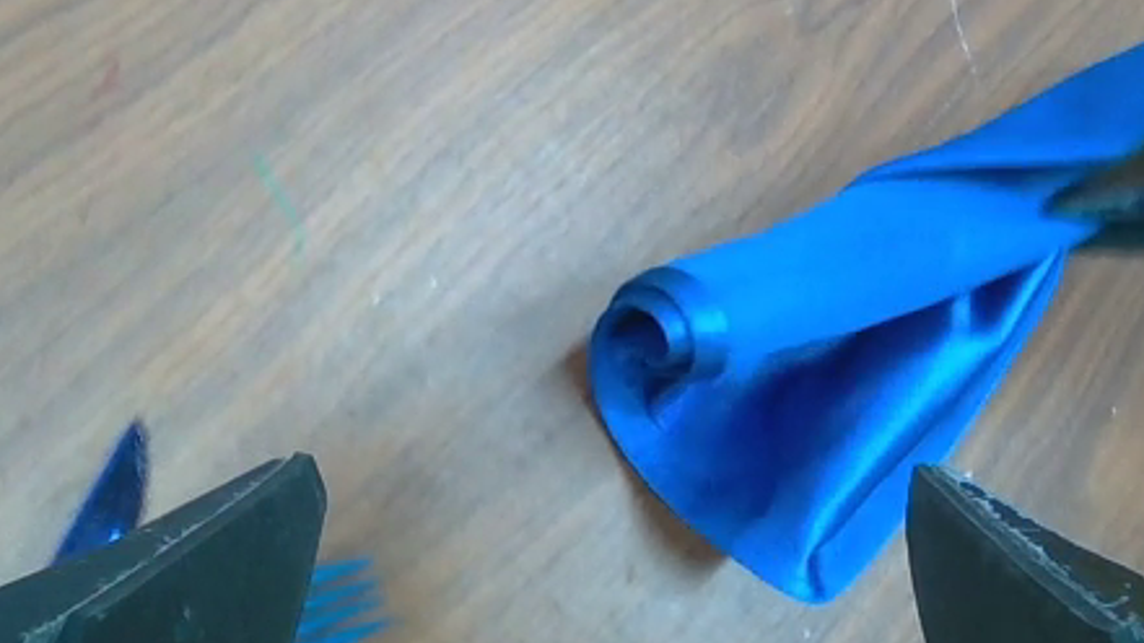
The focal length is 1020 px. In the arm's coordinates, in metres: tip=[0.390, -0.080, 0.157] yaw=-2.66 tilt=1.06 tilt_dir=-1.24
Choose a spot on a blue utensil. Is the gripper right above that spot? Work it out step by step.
Blue utensil: pixel (341, 602)
Spot straight below the gripper: (495, 505)
Offset right in the picture ≈ -0.041 m
Offset up in the picture ≈ -0.026 m
Picture right, in the arm's axes = (cos(yaw), sin(yaw)) = (cos(-2.66), sin(-2.66)) = (-0.886, -0.463)
Picture up, in the arm's axes = (-sin(yaw), cos(yaw)) = (0.463, -0.886)
Move = offset right · picture right + offset up · picture up = -0.041 · (-0.886, -0.463) + (-0.026) · (0.463, -0.886) = (0.024, 0.042) m
Goal = tip + move = (0.390, -0.080) + (0.024, 0.042) = (0.414, -0.038) m
Length of the move = √(0.024² + 0.042²) = 0.048 m
Lined up (within 0.02 m)? 0.048 ≥ 0.02, so no
